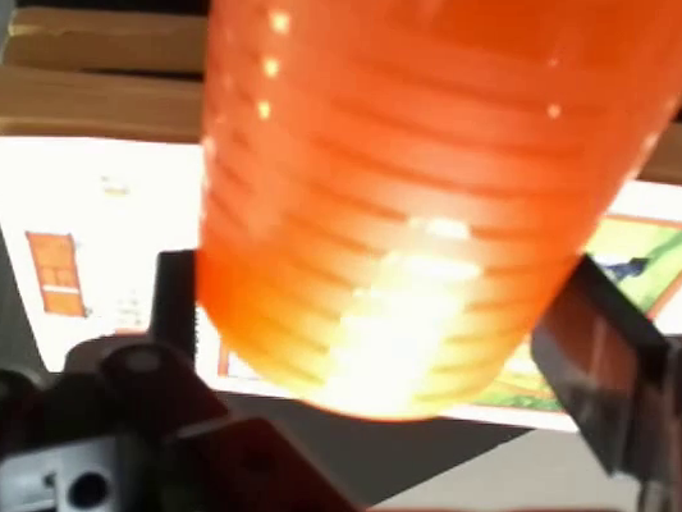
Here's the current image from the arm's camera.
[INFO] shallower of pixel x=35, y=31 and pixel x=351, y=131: Pixel x=351, y=131
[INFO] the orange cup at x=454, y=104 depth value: 11 cm
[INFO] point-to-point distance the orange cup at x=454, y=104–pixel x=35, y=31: 14 cm
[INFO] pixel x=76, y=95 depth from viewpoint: 19 cm
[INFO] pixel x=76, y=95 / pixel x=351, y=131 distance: 9 cm
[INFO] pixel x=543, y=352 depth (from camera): 17 cm
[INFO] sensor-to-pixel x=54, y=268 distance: 23 cm
